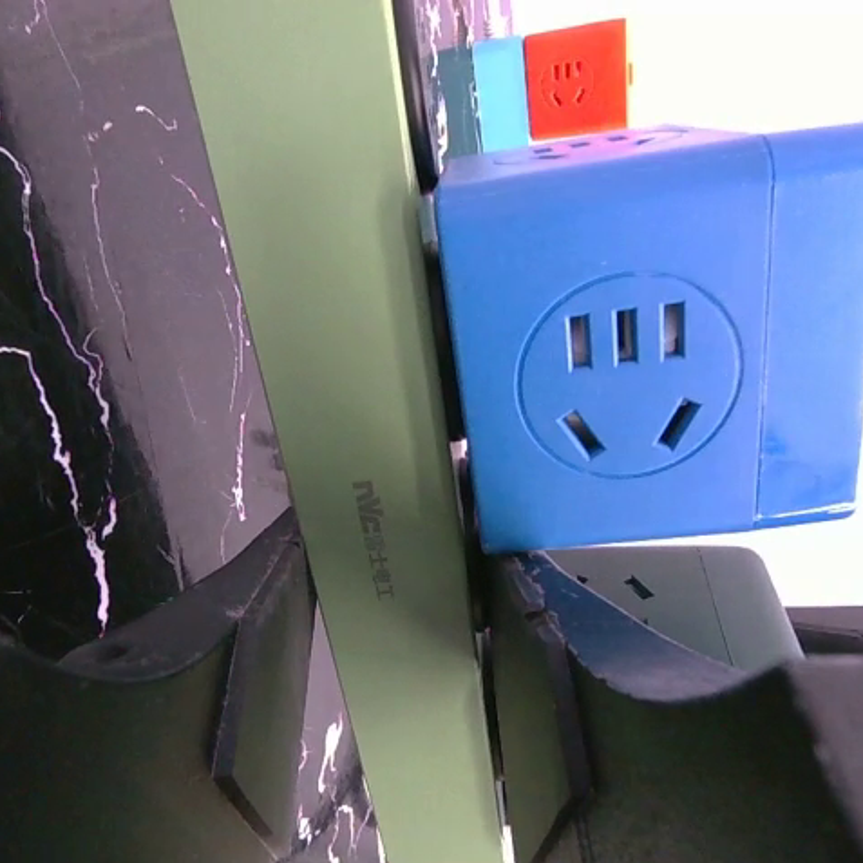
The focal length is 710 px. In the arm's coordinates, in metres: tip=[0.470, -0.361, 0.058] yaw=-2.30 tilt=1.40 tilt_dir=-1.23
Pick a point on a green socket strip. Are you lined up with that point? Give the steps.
Green socket strip: pixel (293, 80)
Spot straight below the gripper: (207, 532)
Offset right in the picture ≈ -0.068 m, after correcting for the viewing angle (in raw pixels, the point is right of the landing spot)
Offset up in the picture ≈ 0.056 m
Picture right, in the arm's axes = (cos(yaw), sin(yaw)) = (cos(-2.30), sin(-2.30)) = (-0.666, -0.746)
Picture up, in the arm's axes = (-sin(yaw), cos(yaw)) = (0.746, -0.666)
Move = offset right × picture right + offset up × picture up = -0.068 × (-0.666, -0.746) + 0.056 × (0.746, -0.666) = (0.087, 0.013) m
New position = tip + move = (0.470, -0.361) + (0.087, 0.013) = (0.557, -0.348) m
Distance to move = √(0.087² + 0.013²) = 0.088 m
Lined up (within 0.02 m)? 0.088 ≥ 0.02, so no
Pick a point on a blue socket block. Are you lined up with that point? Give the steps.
Blue socket block: pixel (664, 290)
Spot straight below the gripper: (207, 532)
Offset right in the picture ≈ -0.043 m, after correcting for the viewing angle (in raw pixels, the point is right of the landing spot)
Offset up in the picture ≈ 0.031 m
Picture right, in the arm's axes = (cos(yaw), sin(yaw)) = (cos(-2.30), sin(-2.30)) = (-0.666, -0.746)
Picture up, in the arm's axes = (-sin(yaw), cos(yaw)) = (0.746, -0.666)
Move = offset right × picture right + offset up × picture up = -0.043 × (-0.666, -0.746) + 0.031 × (0.746, -0.666) = (0.052, 0.011) m
New position = tip + move = (0.470, -0.361) + (0.052, 0.011) = (0.522, -0.350) m
Distance to move = √(0.052² + 0.011²) = 0.053 m
Lined up (within 0.02 m)? 0.053 ≥ 0.02, so no
